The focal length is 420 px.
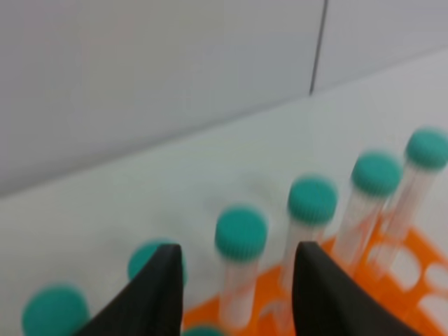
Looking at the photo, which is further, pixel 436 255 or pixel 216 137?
pixel 216 137

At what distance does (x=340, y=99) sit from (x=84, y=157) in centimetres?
26.1

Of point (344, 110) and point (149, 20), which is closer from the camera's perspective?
point (149, 20)

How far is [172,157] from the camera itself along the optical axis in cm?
37.2

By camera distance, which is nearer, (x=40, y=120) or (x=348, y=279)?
(x=348, y=279)

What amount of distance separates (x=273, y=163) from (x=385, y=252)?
141mm

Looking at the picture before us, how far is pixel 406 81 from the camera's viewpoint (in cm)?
47.5

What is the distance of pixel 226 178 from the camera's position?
35.5cm

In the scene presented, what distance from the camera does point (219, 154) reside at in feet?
1.235

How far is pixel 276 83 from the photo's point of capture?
0.417m

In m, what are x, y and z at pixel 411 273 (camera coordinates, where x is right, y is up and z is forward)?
(0.126, -0.071, 0.295)

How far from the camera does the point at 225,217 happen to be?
0.169 m

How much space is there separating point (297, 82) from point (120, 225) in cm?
23.0

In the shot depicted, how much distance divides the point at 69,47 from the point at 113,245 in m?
0.140

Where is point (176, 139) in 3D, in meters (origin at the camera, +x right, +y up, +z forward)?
(-0.048, 0.029, 0.391)

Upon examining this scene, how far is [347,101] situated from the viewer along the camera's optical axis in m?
0.443

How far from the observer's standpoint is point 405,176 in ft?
0.722

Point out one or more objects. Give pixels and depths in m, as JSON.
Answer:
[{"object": "upright tube", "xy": [241, 241], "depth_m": 0.161}]
